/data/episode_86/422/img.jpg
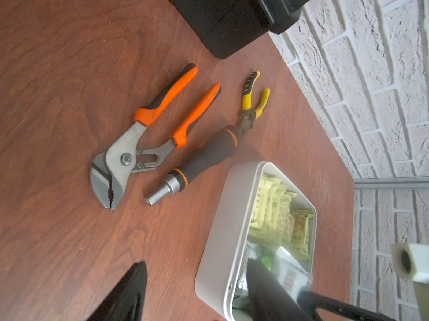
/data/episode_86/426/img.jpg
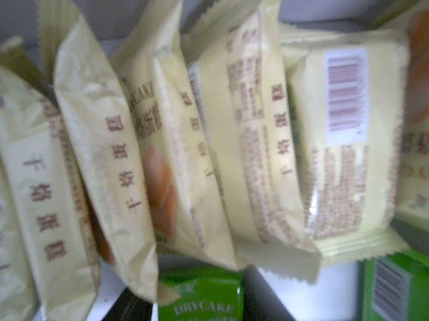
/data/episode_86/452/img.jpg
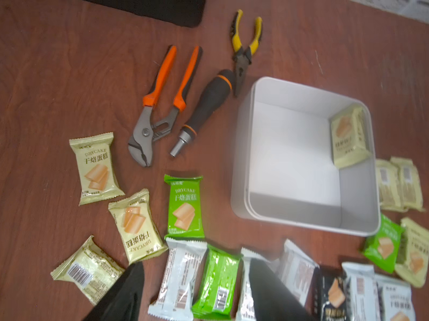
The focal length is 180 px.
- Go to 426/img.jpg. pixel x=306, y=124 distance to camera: 6.0 centimetres
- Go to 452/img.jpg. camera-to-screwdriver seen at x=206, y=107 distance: 26.4 centimetres
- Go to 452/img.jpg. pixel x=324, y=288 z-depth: 25.2 centimetres
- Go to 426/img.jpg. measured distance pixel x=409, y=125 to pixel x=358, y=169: 2.3 centimetres
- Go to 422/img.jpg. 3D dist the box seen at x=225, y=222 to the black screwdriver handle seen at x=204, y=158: 8.4 centimetres
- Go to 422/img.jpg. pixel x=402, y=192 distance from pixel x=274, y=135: 65.4 centimetres
